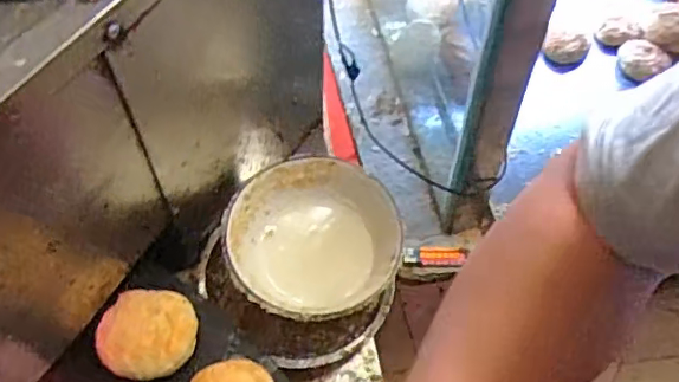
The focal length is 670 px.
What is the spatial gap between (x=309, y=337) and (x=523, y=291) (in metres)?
0.276

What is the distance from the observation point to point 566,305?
0.352m

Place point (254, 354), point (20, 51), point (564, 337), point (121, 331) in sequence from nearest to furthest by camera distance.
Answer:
point (20, 51), point (564, 337), point (121, 331), point (254, 354)

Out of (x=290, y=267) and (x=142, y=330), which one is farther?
(x=290, y=267)

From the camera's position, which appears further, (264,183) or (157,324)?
(264,183)

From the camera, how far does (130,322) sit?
51.4 cm

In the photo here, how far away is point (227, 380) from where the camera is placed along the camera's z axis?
49.8cm

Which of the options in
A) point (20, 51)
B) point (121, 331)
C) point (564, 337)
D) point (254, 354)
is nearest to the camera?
point (20, 51)

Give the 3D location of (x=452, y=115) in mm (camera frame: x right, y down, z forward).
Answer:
(162, -109, 959)

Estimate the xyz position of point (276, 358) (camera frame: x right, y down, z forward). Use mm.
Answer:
(-52, 139, 552)

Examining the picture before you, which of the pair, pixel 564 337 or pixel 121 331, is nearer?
pixel 564 337

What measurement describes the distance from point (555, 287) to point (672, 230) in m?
0.064

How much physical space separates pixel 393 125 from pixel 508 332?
649mm

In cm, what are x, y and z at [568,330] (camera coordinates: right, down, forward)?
(12.2, 7.4, 35.4)

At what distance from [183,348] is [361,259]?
18.9cm

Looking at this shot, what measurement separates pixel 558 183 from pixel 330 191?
29.5 centimetres

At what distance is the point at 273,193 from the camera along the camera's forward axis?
1.974 ft

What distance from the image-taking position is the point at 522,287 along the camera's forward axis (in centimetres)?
35.1

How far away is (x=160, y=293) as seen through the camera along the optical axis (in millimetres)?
538

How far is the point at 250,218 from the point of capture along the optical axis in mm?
590

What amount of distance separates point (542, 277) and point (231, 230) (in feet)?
0.975

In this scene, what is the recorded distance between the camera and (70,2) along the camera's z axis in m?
0.342

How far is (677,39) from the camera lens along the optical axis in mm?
1026
